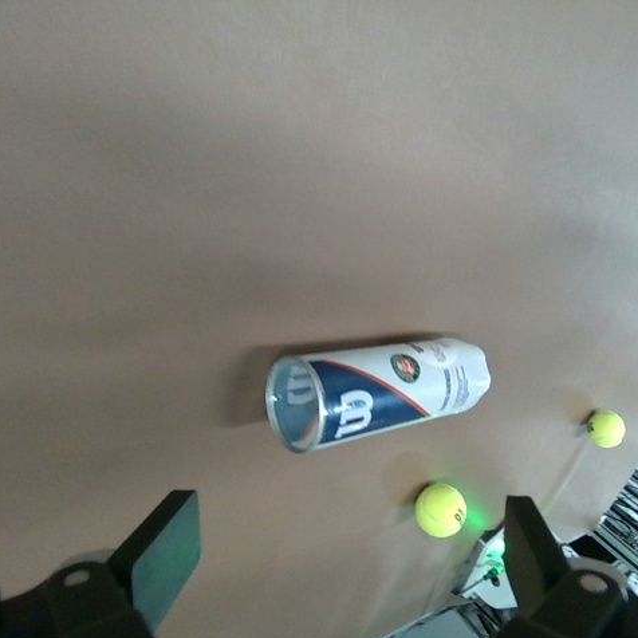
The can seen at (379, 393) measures 69 millimeters across.
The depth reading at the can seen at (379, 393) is 397 millimeters.
